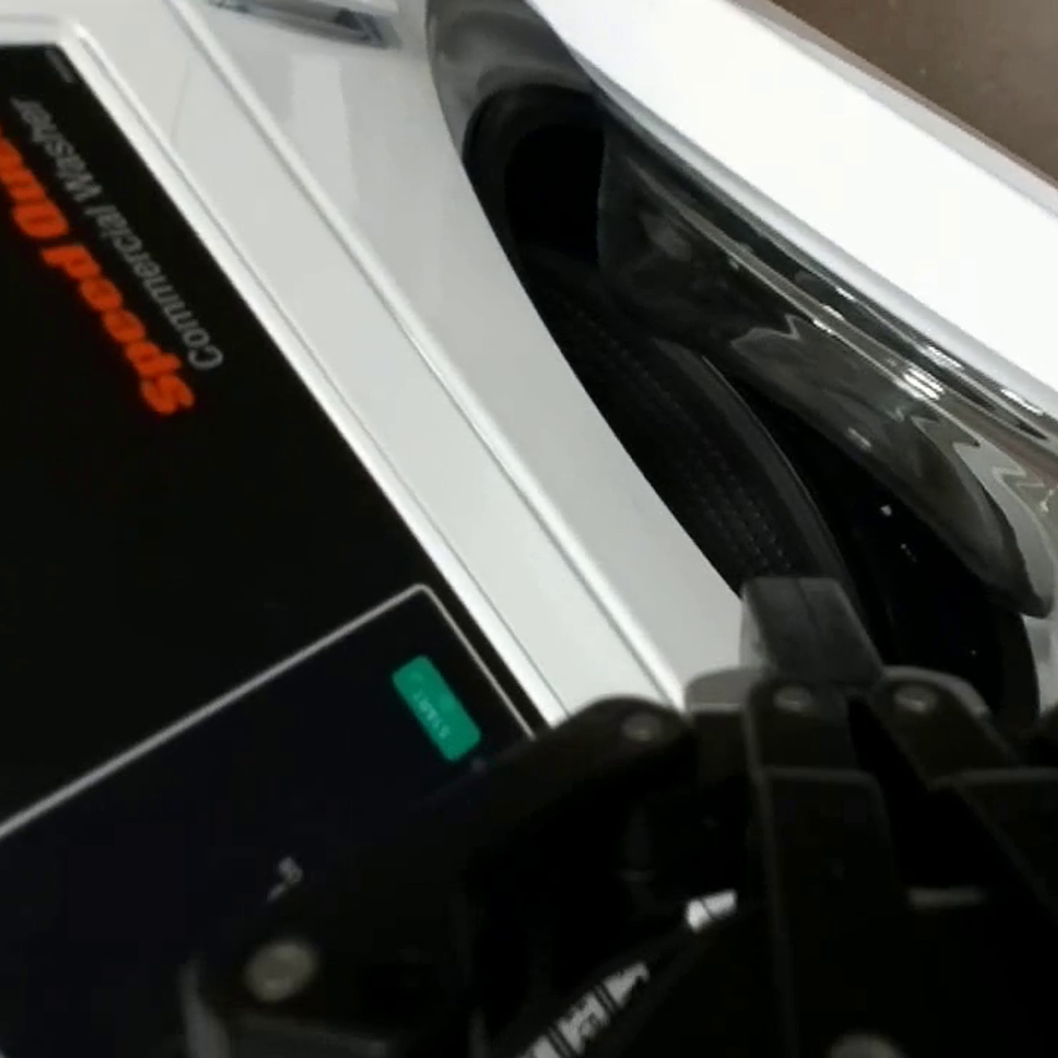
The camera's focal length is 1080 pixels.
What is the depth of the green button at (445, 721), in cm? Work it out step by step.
Actual span ≈ 2.4 cm
Opposite edges: (404, 664), (469, 753)
Apparent span = √((469 − 404)² + (753 − 664)²) = 110 px
Distance = focal length × actual span / apparent span = 1080 × 2.4 / 110 = 23.6 cm
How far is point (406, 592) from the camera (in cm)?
24.8
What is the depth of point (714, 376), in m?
0.76
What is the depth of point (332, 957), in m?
0.09
